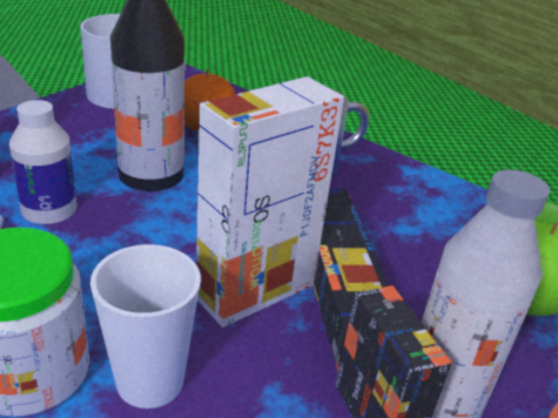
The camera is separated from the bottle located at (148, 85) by 574 mm.
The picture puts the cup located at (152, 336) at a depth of 373 mm.
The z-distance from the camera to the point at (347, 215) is 563 mm.
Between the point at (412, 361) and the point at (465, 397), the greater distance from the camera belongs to the point at (465, 397).
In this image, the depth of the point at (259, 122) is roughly 404 mm.
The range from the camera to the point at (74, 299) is 388 mm.
